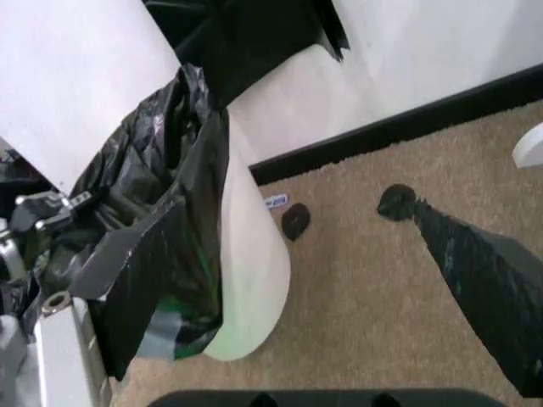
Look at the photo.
Question: am i right that the spot at pixel x=457, y=47 is further from camera than the spot at pixel x=344, y=153
Yes or no?
Answer: No.

Question: Along the viewing direction, how far away is the spot at pixel x=417, y=25?
Answer: 434 mm.

Question: At what distance from the camera does the spot at pixel x=435, y=166 appear?
Answer: 501 mm.

Question: Checking: how far is the spot at pixel x=457, y=47 from the spot at pixel x=435, y=166?
Answer: 151 mm.

Question: Tell me if the spot at pixel x=235, y=367 is nearer to the camera than 1000 mm. Yes or no?
Answer: Yes.

Question: Camera distance of the spot at pixel x=132, y=22?
Answer: 503 mm.

